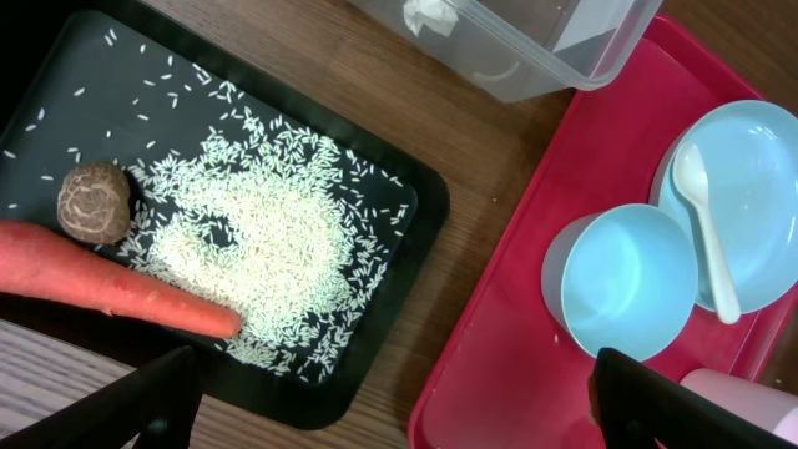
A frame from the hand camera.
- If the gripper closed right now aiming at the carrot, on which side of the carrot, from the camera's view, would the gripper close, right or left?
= right
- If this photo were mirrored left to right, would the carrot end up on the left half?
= no
